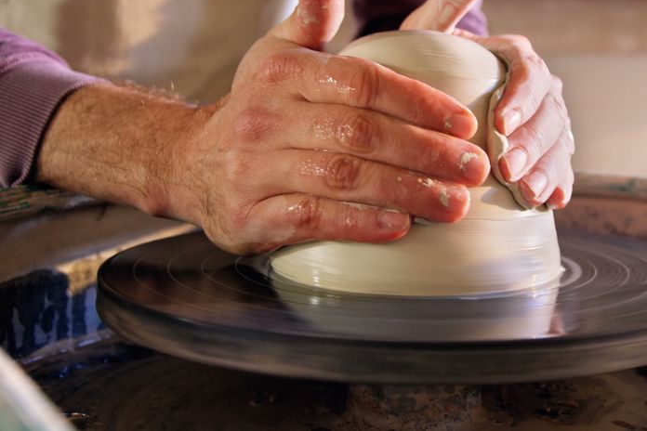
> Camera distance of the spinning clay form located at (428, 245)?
Maybe 70.9 centimeters.
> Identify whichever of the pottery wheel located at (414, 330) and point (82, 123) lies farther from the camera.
Point (82, 123), by depth.
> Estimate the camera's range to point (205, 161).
Roughly 73.0 centimeters.
